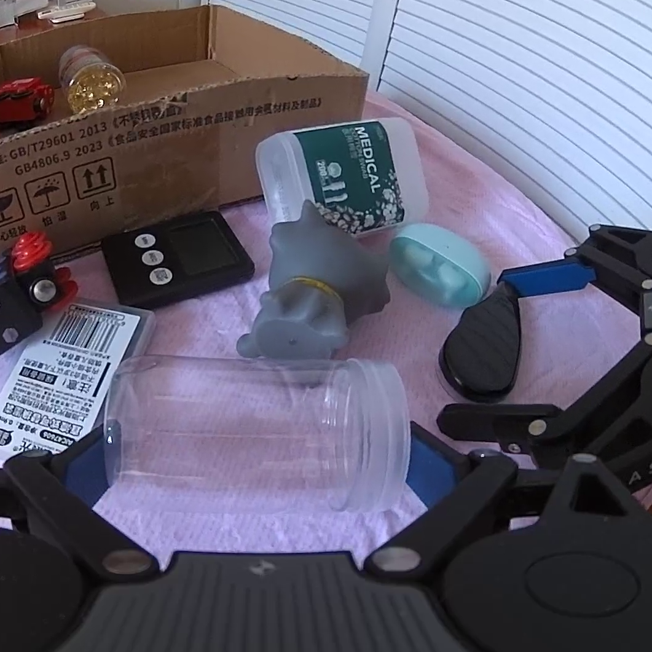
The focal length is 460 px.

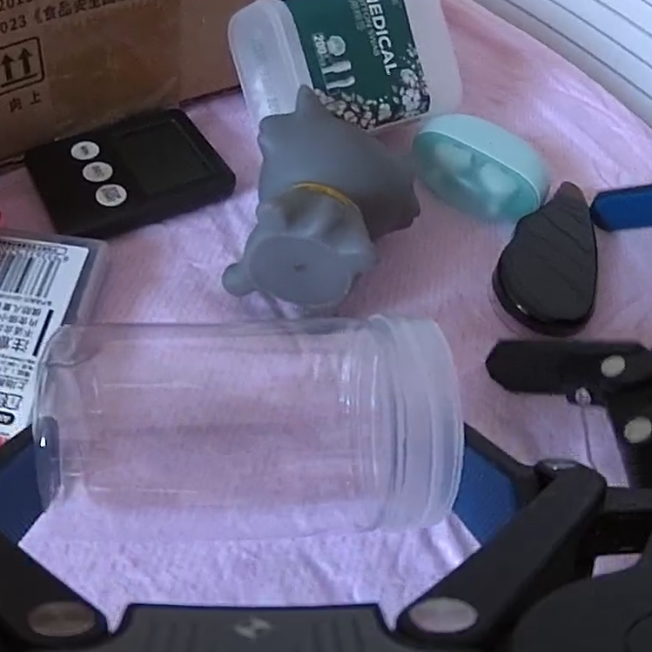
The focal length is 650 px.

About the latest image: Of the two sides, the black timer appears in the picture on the left.
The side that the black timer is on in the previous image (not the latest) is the left.
